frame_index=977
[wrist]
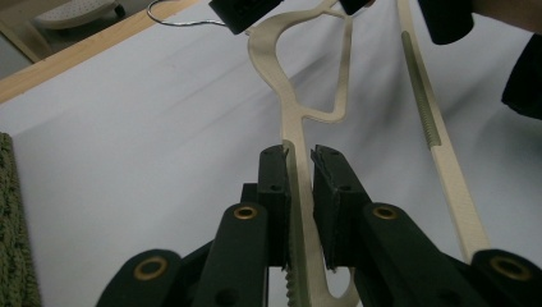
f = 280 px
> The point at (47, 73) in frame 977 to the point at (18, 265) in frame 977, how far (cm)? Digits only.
28.8
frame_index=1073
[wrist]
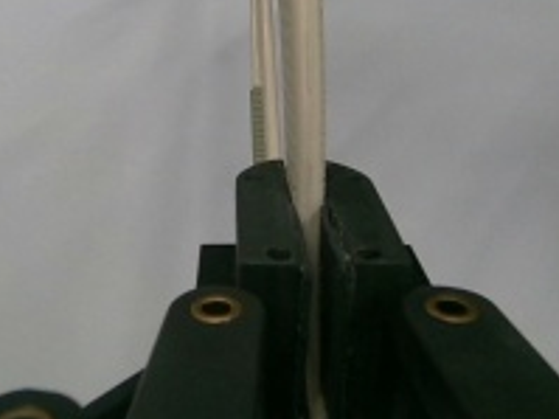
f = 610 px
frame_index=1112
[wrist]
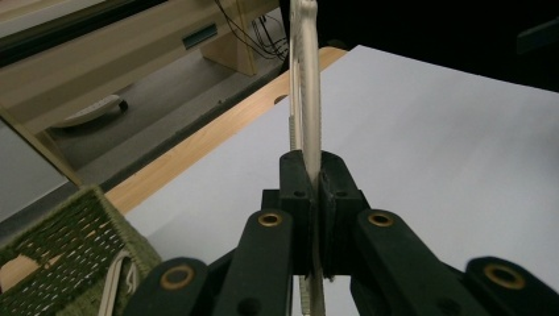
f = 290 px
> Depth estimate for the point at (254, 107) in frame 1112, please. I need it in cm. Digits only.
61.3
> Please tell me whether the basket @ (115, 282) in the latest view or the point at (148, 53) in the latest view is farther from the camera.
point at (148, 53) in the latest view
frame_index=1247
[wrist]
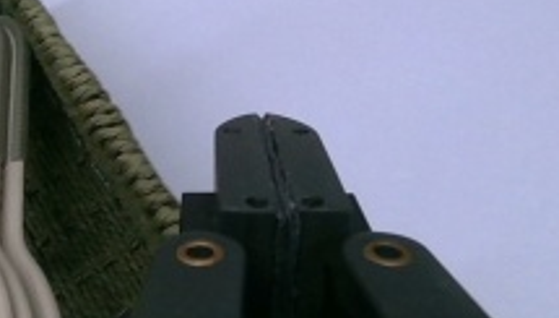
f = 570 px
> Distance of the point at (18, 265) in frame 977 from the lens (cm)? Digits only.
18.5
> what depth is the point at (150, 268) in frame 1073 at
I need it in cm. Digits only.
25.2
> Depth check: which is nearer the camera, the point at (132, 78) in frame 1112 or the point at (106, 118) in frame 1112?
point at (132, 78) in frame 1112
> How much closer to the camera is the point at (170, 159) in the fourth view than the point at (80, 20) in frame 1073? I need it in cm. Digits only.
8.7
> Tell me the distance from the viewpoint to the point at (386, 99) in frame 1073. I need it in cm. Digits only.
33.1
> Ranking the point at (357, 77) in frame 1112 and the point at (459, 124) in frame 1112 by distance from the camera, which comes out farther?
point at (357, 77) in frame 1112
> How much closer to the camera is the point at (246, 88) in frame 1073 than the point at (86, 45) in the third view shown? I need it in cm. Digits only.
85.8
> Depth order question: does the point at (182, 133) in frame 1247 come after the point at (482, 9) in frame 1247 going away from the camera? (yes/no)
No
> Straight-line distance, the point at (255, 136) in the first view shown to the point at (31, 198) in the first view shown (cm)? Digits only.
19.9
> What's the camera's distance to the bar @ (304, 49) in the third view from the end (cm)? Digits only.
8.8
